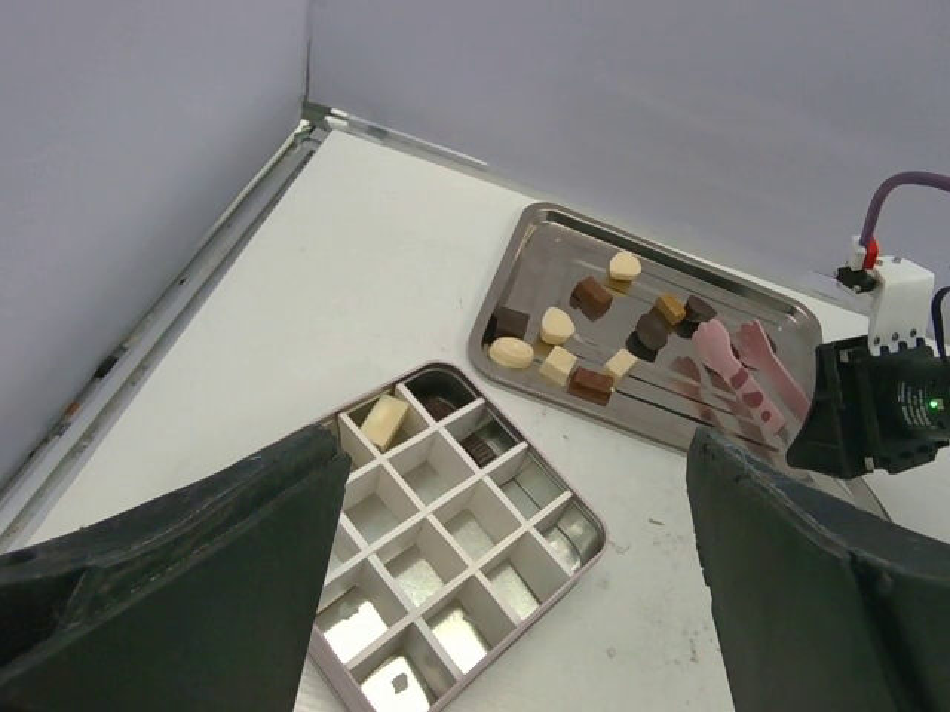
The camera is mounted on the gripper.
The left/right gap between the gripper fingers and the dark chunk @ column 588, row 384 measures 2in right.
From the lens, the dark chunk @ column 588, row 384 is about 22in away.
